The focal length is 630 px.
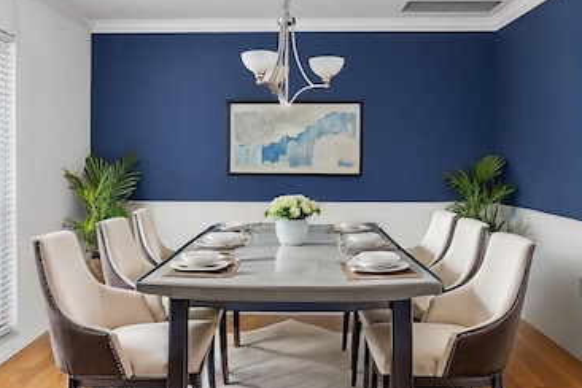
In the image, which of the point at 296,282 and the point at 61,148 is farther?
the point at 61,148

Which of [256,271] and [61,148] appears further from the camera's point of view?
[61,148]

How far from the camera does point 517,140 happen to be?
5.28 metres

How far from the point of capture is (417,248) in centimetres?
430

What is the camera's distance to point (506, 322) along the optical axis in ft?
8.37

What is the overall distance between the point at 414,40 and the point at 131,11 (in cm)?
256

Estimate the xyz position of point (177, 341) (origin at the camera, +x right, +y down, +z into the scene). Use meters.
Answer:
(-0.43, 0.55, 2.43)

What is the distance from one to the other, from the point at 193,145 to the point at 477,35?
111 inches

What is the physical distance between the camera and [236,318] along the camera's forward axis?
442 centimetres

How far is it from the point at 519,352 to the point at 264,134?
2.85 metres

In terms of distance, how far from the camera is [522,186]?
5.20m

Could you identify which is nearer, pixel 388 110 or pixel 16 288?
pixel 16 288

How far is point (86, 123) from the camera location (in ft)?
19.0

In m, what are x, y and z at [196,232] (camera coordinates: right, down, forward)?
(-0.88, 0.36, 5.93)

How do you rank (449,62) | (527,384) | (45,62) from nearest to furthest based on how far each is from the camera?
(527,384)
(45,62)
(449,62)

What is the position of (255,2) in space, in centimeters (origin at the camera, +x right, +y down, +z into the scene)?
(-29, -155, 504)

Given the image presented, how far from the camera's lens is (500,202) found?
5.56 metres

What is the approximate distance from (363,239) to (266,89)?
8.73ft

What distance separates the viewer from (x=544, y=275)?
15.4ft

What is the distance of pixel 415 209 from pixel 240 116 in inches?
71.9

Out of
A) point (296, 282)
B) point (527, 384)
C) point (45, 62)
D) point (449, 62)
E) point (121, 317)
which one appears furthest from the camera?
point (449, 62)

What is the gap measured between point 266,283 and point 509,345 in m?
1.02

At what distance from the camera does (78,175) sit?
547 centimetres
